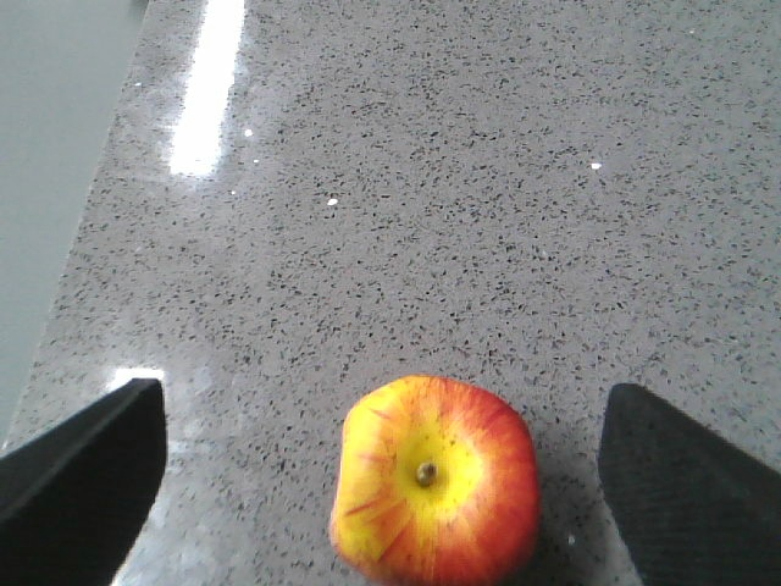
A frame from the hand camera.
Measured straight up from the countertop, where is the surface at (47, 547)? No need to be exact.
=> approximately 17 centimeters
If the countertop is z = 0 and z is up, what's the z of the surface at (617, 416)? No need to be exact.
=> approximately 15 centimeters
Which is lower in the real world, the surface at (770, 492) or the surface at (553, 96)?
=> the surface at (553, 96)
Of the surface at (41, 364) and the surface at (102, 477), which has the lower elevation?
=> the surface at (41, 364)
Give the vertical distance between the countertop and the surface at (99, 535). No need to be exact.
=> approximately 16 centimeters
